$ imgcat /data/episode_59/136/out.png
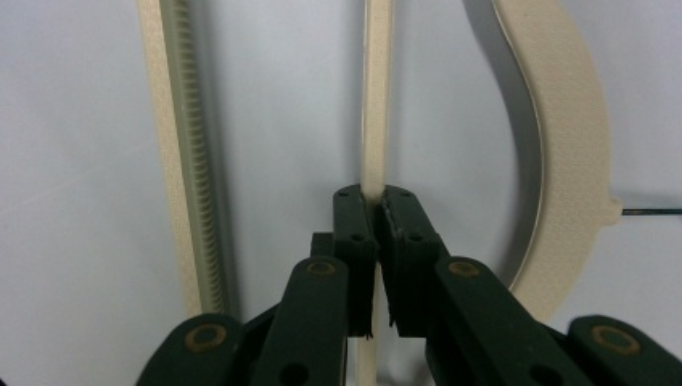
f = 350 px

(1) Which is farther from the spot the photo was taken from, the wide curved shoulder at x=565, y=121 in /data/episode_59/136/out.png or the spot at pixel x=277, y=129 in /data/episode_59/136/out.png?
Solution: The spot at pixel x=277, y=129 in /data/episode_59/136/out.png
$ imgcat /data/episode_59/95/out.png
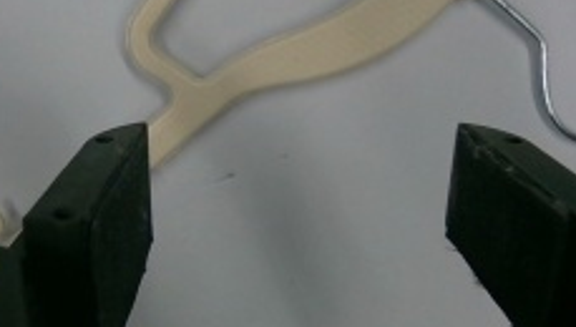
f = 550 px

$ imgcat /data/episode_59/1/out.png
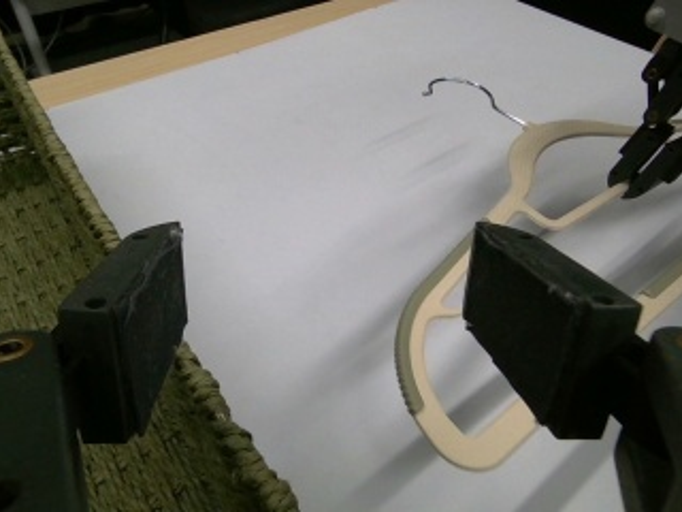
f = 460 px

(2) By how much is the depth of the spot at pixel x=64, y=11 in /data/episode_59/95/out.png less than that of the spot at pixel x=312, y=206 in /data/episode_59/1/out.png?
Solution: 18.9 centimeters
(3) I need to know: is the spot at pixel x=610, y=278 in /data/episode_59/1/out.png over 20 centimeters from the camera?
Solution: Yes
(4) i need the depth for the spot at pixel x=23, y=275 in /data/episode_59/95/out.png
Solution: 6.6 centimeters
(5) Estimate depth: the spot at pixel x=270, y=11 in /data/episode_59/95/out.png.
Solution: 15.8 centimeters
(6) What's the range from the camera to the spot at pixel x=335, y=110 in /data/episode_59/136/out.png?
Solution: 10.3 centimeters
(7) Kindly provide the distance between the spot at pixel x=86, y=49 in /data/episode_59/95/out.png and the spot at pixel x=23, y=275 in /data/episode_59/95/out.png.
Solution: 10.2 centimeters
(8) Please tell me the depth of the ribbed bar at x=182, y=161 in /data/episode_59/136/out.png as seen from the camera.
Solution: 8.6 centimeters
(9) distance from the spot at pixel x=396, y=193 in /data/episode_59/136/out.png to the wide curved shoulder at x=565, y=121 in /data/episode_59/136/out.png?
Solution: 4.3 centimeters
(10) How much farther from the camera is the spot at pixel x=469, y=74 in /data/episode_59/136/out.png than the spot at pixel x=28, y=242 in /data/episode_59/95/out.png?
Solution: 3.1 centimeters
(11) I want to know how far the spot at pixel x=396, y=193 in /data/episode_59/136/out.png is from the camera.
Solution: 9.0 centimeters
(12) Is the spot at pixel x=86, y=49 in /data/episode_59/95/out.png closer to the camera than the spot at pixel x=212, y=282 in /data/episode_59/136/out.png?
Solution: No
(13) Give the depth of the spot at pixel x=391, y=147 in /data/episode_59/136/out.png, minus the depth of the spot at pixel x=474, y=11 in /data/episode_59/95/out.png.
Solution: -6.4 centimeters
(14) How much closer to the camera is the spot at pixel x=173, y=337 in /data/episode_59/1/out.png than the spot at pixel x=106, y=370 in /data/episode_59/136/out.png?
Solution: 4.2 centimeters
